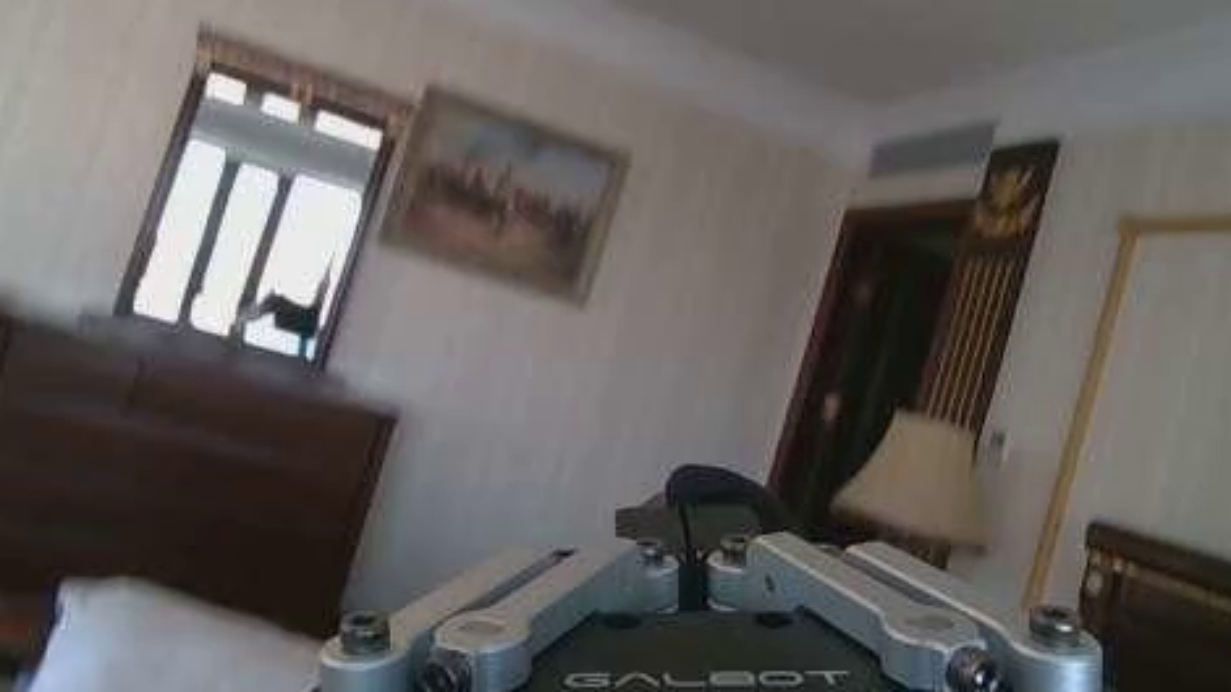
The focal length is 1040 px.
Could you tell me the width of the painting, in feet? Answer in a sentence.
The estimated width of the painting is 2.5 feet.
how far away is the lamp from the dresser
In feet, please. Answer in a sentence.
The actual distance between the dresser and the lamp is close to 7.1 feet.
When you look at this photo, can you tell me which of the two, the painting or the dresser, is positioned farther away from the camera that took it? Answer in a sentence.
Of the pair the painting and the dresser, the one farther out is the painting.
Estimate the distance from the camera to the lamp. In feet, please. Answer in a sentence.
The range from the camera to the lamp is 9.0 feet.
